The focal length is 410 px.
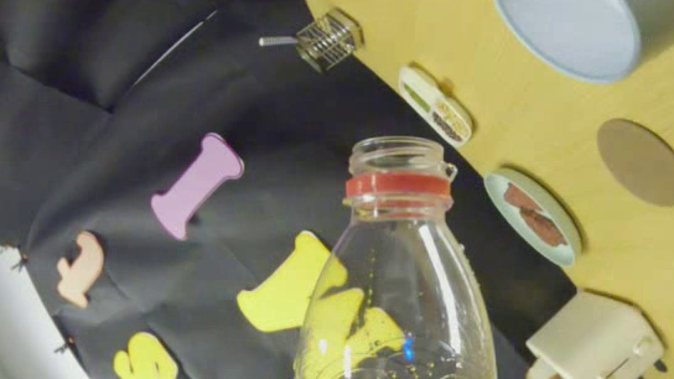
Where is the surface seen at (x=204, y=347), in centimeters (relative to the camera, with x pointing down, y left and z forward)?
(46.6, 36.9, 97.5)

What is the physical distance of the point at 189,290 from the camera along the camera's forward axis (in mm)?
1008

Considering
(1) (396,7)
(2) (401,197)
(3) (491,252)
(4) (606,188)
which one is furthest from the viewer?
(3) (491,252)

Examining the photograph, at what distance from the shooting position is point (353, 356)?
0.299 ft

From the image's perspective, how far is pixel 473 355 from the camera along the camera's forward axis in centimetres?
9.1

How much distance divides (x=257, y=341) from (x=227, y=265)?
0.233 meters

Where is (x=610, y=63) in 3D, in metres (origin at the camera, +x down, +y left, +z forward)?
(-0.063, -0.102, 0.126)

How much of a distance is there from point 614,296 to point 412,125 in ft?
1.858

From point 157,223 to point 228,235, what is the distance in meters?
0.245

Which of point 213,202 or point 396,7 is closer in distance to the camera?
point 396,7

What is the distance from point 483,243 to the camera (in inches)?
30.53

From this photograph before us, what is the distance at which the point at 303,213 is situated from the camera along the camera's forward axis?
918 millimetres

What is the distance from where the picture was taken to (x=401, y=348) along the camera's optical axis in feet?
0.293

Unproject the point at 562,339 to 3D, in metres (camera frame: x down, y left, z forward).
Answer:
(0.245, -0.335, 0.494)

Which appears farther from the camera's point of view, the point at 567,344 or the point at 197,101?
the point at 197,101

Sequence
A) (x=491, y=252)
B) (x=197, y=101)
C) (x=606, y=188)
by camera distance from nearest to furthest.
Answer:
1. (x=606, y=188)
2. (x=491, y=252)
3. (x=197, y=101)

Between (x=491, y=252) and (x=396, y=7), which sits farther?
(x=491, y=252)

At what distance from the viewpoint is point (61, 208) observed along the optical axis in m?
1.195

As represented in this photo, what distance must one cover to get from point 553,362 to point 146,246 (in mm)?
1045

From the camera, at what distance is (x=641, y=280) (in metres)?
0.406

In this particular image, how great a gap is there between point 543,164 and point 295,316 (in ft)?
2.235

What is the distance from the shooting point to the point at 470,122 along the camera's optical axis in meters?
0.553

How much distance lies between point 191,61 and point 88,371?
4.047ft
